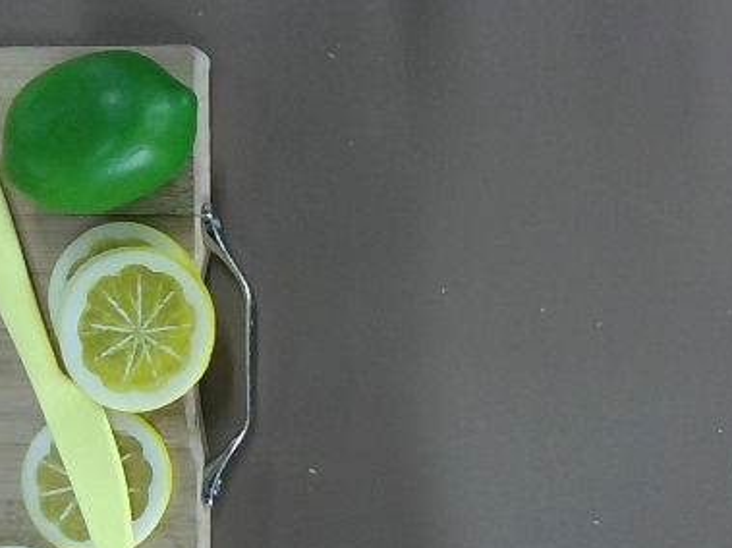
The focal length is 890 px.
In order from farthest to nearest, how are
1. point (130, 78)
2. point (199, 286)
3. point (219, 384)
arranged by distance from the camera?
point (219, 384), point (199, 286), point (130, 78)

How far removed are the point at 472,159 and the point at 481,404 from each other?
0.314 feet

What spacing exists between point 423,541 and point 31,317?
0.17 meters

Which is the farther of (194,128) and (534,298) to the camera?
(534,298)

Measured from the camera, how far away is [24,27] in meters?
0.37

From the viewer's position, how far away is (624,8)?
335 millimetres

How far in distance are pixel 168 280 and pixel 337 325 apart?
2.65 inches

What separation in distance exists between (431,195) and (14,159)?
14.9cm

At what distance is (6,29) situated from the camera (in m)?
0.37

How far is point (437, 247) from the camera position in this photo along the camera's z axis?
1.140 feet

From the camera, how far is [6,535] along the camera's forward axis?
35.8 cm

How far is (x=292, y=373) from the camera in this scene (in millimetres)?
357

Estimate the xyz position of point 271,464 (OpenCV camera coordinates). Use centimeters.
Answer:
(-3.7, 7.6, 35.9)

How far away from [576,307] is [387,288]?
0.07m

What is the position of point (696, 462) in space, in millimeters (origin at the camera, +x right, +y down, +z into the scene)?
(127, 72, 338)

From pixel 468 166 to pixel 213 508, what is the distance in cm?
17.0

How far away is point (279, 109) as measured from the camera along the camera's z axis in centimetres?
35.4

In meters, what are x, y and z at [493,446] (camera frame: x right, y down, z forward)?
(0.050, 0.068, 0.347)

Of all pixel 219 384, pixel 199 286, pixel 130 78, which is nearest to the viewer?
pixel 130 78

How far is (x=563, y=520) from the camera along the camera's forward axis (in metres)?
0.34

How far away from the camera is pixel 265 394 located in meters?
0.36

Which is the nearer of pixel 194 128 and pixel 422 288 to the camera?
pixel 194 128

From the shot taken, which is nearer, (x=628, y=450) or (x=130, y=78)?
(x=130, y=78)
